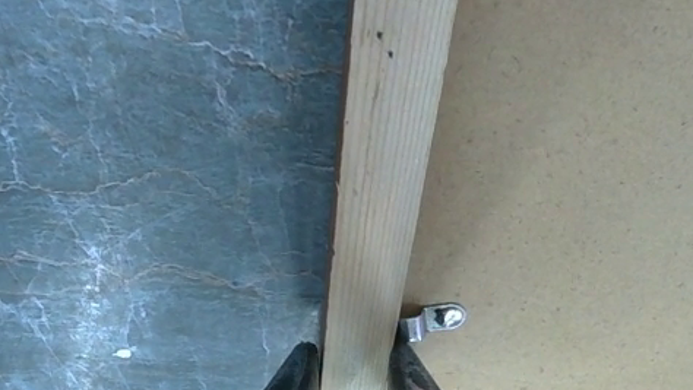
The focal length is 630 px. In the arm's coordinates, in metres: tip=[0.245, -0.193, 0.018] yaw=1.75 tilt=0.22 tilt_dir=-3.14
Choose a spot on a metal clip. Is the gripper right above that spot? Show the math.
Metal clip: pixel (443, 317)
Spot straight below the gripper: (352, 358)
Offset right in the image ≈ 0.020 m
Offset up in the image ≈ 0.011 m
Image right, in the arm's axes = (cos(yaw), sin(yaw)) = (cos(1.75), sin(1.75)) = (-0.178, 0.984)
Image up, in the arm's axes = (-sin(yaw), cos(yaw)) = (-0.984, -0.178)
Move = offset right × image right + offset up × image up = 0.020 × (-0.178, 0.984) + 0.011 × (-0.984, -0.178) = (-0.014, 0.018) m
Goal = tip + move = (0.245, -0.193) + (-0.014, 0.018) = (0.231, -0.175) m
Length of the move = √((-0.014)² + 0.018²) = 0.023 m
Lined up (within 0.02 m)? 0.023 ≥ 0.02, so no
